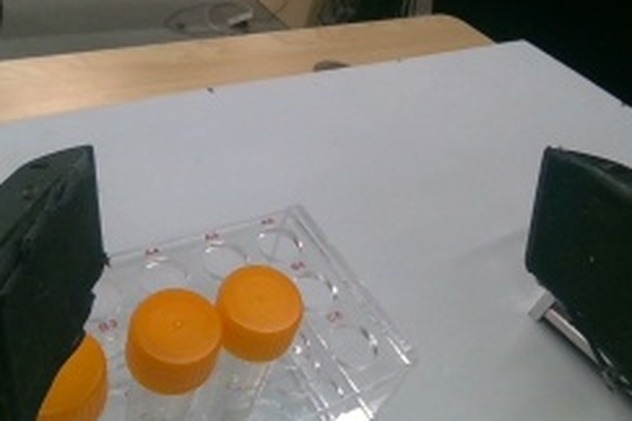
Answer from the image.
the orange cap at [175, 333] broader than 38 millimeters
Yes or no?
no
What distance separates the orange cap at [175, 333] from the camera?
123 millimeters
